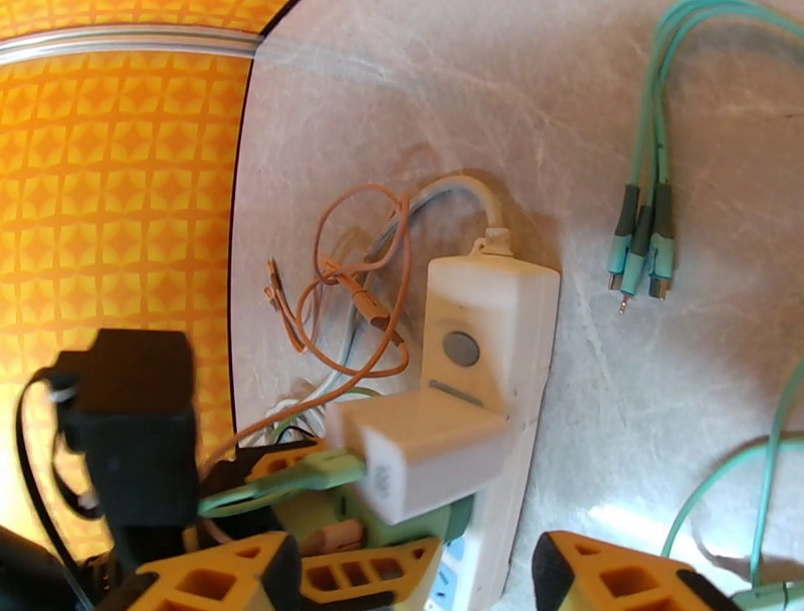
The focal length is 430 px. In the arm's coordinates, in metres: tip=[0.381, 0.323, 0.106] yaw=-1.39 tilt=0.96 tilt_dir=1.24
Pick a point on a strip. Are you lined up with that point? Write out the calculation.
Strip: pixel (503, 313)
Going straight down, the gripper lands at: (610, 444)
Gap right in the picture ~ -0.031 m
Gap up in the picture ~ 0.050 m
Picture right, in the arm's axes = (cos(yaw), sin(yaw)) = (cos(-1.39), sin(-1.39)) = (0.180, -0.984)
Picture up, in the arm's axes = (-sin(yaw), cos(yaw)) = (0.984, 0.180)
Move = gap right * picture right + gap up * picture up = -0.031 * (0.180, -0.984) + 0.050 * (0.984, 0.180) = (0.044, 0.040) m
New position = tip + move = (0.381, 0.323) + (0.044, 0.040) = (0.425, 0.363) m
Distance to move = sqrt(0.044**2 + 0.040**2) = 0.059 m
Lined up (within 0.02 m)? 0.059 >= 0.02, so no
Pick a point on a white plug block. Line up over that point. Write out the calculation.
White plug block: pixel (427, 443)
Going straight down, the gripper lands at: (610, 444)
Gap right in the picture ~ -0.031 m
Gap up in the picture ~ 0.011 m
Picture right, in the arm's axes = (cos(yaw), sin(yaw)) = (cos(-1.39), sin(-1.39)) = (0.180, -0.984)
Picture up, in the arm's axes = (-sin(yaw), cos(yaw)) = (0.984, 0.180)
Move = gap right * picture right + gap up * picture up = -0.031 * (0.180, -0.984) + 0.011 * (0.984, 0.180) = (0.005, 0.032) m
New position = tip + move = (0.381, 0.323) + (0.005, 0.032) = (0.386, 0.355) m
Distance to move = sqrt(0.005**2 + 0.032**2) = 0.032 m
Already lined up (within 0.02 m)? 0.032 >= 0.02, so no
